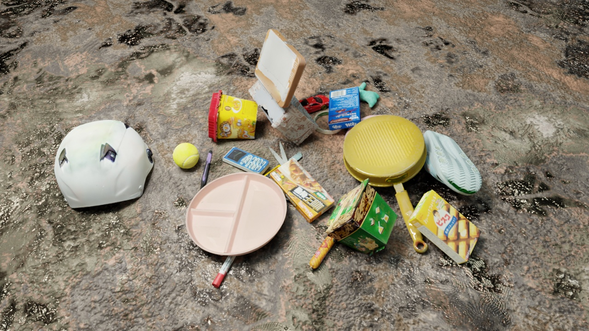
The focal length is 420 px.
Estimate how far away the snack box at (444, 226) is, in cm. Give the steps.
Edges: (417, 204), (472, 250)
Real size ≈ 15.2 cm
Size in pixels = √((472 - 417)² + (250 - 204)²) = 72 px
Distance = focal length × real size / size in pixels = 420 × 15.2 / 72 = 88.7 cm
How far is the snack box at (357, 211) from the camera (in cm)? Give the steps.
Edges: (367, 178), (337, 240)
Real size ≈ 14.5 cm
Size in pixels = √((367 - 337)² + (240 - 178)²) = 69 px
Distance = focal length × real size / size in pixels = 420 × 14.5 / 69 = 88.3 cm
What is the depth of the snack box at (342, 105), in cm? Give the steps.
Edges: (344, 88), (344, 128)
Real size ≈ 11.1 cm
Size in pixels = 128 - 88 = 40 px
Distance = focal length × real size / size in pixels = 420 × 11.1 / 40 = 116.5 cm
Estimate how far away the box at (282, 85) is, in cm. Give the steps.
Edges: (261, 48), (317, 128)
Real size ≈ 24.8 cm
Size in pixels = √((317 - 261)² + (128 - 48)²) = 98 px
Distance = focal length × real size / size in pixels = 420 × 24.8 / 98 = 106.3 cm
